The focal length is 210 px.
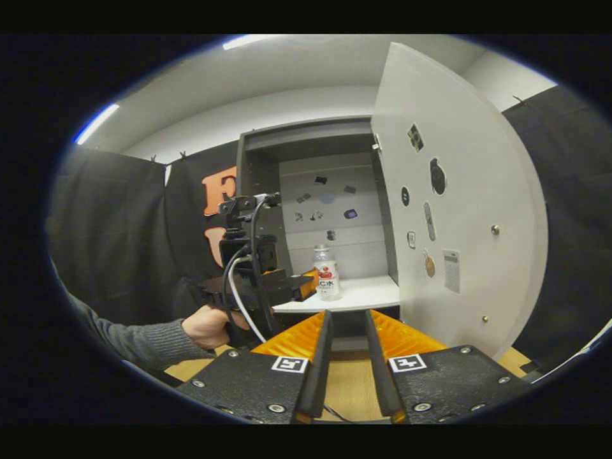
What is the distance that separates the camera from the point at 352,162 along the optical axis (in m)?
0.714

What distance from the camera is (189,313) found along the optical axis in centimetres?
84.2

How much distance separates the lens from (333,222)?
0.748m

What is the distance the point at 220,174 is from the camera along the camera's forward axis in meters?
0.858

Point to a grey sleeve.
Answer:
(134, 338)

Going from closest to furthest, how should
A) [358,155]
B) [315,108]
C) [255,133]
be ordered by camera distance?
[255,133] < [358,155] < [315,108]

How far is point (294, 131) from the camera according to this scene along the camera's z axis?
0.507 m

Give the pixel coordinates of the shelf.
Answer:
(350,296)

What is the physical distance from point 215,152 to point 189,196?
10.74 inches

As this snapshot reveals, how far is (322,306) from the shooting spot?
1.803ft

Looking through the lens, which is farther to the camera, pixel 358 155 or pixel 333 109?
pixel 333 109

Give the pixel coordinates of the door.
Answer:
[452, 190]

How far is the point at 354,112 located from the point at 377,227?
963 millimetres

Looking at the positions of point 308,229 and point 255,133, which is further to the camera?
point 308,229

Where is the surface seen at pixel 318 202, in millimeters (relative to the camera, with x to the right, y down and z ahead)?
(44, -113, 744)

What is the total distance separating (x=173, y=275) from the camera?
2.713ft

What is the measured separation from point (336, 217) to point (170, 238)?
0.818 m

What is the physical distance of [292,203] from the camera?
2.465 feet

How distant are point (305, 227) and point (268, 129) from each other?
418 millimetres

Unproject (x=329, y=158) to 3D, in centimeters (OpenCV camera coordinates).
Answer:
(7.9, -30.4, 72.0)

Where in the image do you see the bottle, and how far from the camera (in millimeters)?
(326, 273), 523 millimeters
